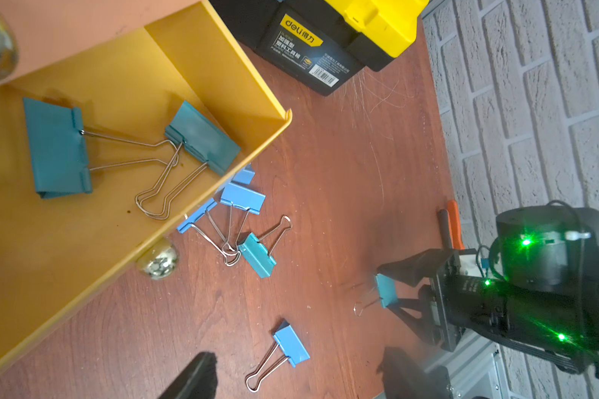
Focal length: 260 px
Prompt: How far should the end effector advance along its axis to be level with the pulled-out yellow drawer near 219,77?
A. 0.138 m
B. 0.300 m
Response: A. 0.138 m

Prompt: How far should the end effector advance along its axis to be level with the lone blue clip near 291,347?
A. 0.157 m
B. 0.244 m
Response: A. 0.157 m

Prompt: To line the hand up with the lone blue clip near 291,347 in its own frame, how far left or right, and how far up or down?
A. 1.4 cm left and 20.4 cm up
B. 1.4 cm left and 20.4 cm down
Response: B. 1.4 cm left and 20.4 cm down

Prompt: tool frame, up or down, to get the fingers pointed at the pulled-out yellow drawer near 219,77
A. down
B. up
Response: B. up

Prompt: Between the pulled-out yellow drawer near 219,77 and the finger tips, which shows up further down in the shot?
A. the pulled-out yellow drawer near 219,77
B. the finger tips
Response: B. the finger tips

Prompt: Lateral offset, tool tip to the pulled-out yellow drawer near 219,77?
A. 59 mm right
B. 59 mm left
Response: B. 59 mm left

